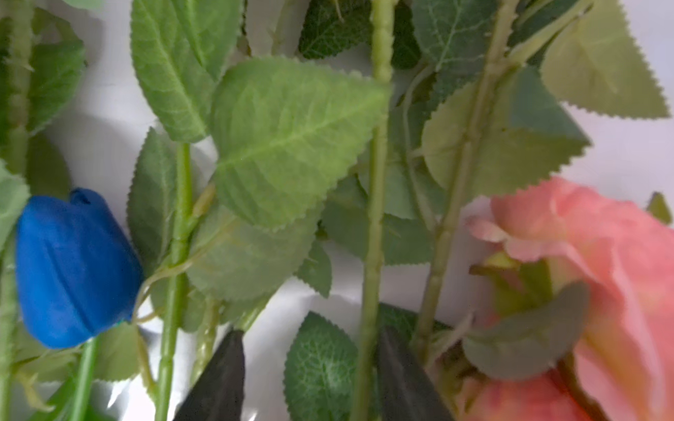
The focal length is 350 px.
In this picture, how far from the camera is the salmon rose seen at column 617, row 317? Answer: 80 millimetres
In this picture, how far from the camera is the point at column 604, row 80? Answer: 101 millimetres
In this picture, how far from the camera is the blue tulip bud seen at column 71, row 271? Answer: 95 millimetres
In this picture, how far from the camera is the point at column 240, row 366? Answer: 92 millimetres
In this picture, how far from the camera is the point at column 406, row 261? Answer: 112 millimetres
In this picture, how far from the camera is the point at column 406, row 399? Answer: 78 millimetres
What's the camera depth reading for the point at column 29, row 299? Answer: 94 millimetres
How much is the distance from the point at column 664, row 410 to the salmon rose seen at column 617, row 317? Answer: 16 millimetres
